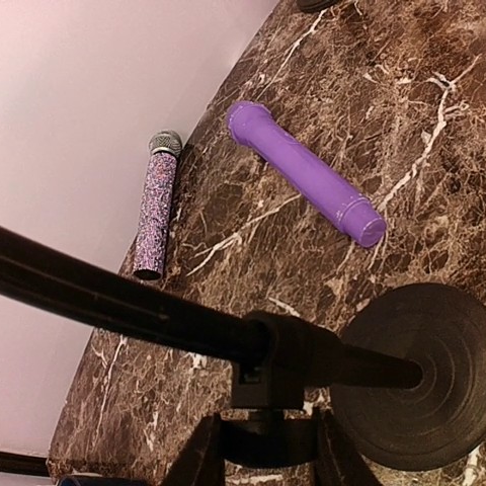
Would the glittery microphone at [165, 146] have to move rightward in the picture to reach its centre?
Answer: Yes
For someone standing behind the camera and looking the same way, is the glittery microphone at [165, 146] to their right or left?
Answer: Left
A rangefinder aimed at the glittery microphone at [165, 146] accidentally measured the small tripod at [417, 372] instead. Is the resulting reading for the glittery microphone at [165, 146] too low or too high?
Answer: Too low
